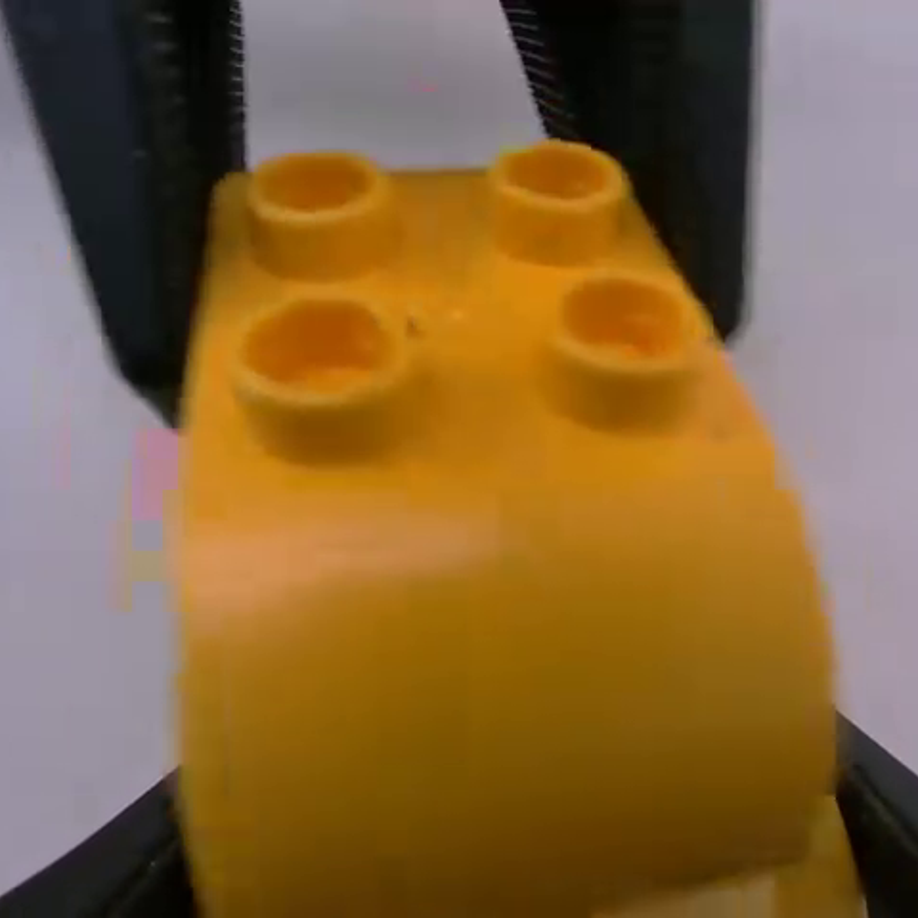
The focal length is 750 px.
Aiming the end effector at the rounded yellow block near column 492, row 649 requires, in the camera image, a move up.
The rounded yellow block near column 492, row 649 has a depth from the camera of 0.036 meters.
